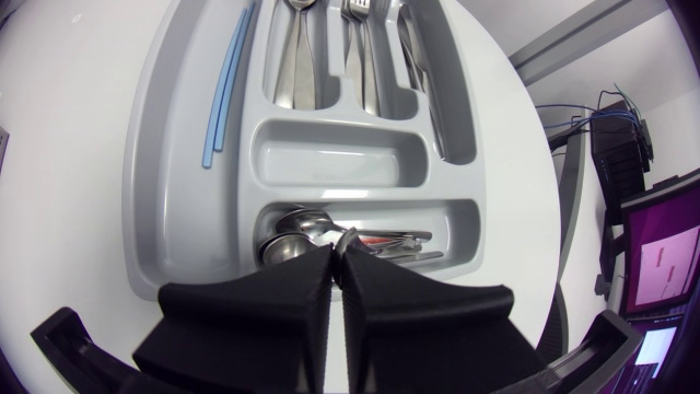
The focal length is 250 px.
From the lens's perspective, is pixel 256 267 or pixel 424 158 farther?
pixel 424 158

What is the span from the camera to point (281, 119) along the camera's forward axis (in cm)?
15.0

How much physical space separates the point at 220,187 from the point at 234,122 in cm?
5.3

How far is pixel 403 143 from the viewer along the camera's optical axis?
194 millimetres

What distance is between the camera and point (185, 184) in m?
0.163

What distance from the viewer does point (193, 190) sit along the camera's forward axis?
0.164 meters

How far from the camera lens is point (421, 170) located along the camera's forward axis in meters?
0.187

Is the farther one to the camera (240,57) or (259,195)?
(240,57)

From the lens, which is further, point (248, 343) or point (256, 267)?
point (256, 267)

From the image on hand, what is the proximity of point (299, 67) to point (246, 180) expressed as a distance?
123 mm

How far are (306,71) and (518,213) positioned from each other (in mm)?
313

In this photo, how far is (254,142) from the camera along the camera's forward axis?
14.3cm

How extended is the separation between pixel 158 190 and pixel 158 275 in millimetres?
62

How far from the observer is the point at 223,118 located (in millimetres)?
176

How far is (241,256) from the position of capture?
0.446ft

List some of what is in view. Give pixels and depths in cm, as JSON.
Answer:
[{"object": "blue straw", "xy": [228, 89], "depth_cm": 18.1}]

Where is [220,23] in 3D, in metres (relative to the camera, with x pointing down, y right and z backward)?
(-0.164, -0.122, -0.193)

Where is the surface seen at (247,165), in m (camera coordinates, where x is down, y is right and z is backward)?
(-0.011, -0.055, -0.141)
